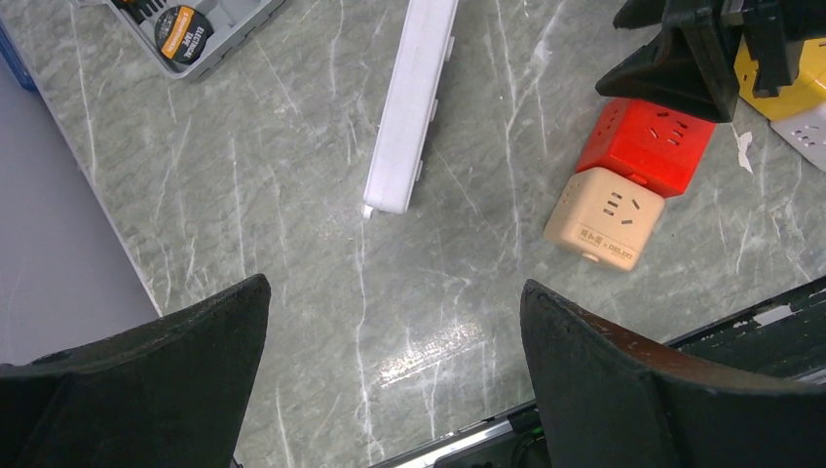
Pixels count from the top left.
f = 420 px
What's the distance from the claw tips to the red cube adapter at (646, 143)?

The straight-line distance between the gripper tips and the red cube adapter at (646, 143) is 0.220 m.

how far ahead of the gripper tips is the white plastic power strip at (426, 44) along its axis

The approach depth from the fingertips to the white plastic power strip at (426, 44) is about 0.179 m.

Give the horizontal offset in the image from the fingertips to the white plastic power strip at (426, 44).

Laterally, the white plastic power strip at (426, 44) lies away from the gripper tips by 0.013 m right.

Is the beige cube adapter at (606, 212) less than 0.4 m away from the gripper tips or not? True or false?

True

